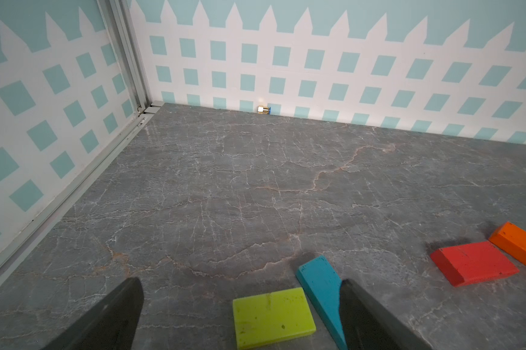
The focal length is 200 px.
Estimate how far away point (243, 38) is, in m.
0.37
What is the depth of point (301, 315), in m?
0.16
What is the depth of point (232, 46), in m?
0.38
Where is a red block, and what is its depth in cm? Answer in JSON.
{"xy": [471, 263], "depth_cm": 19.2}
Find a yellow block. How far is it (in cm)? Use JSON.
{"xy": [273, 318], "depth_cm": 15.5}
